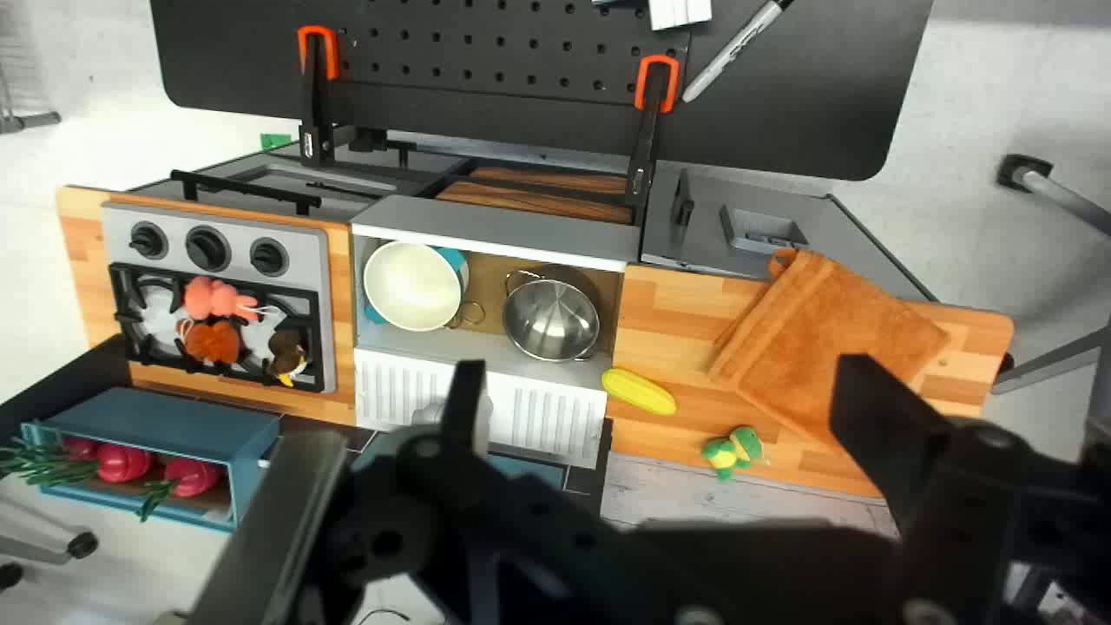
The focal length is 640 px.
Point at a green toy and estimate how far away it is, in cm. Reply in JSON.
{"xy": [731, 452], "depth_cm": 73.9}
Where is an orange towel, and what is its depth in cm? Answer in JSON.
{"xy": [823, 315], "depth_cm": 66.5}
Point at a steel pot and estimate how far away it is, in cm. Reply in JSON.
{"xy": [549, 313], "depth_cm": 81.6}
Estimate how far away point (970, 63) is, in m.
1.06
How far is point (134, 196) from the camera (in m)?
0.78
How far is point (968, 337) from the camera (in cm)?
66.3
